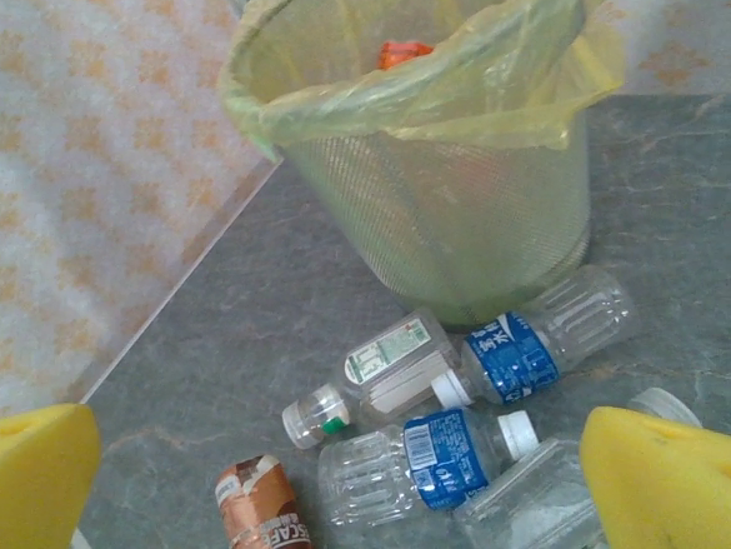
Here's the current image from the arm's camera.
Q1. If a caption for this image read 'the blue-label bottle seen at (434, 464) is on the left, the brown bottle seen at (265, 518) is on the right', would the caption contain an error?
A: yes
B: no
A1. A

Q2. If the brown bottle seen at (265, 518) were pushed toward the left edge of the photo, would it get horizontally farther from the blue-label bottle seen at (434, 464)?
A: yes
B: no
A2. A

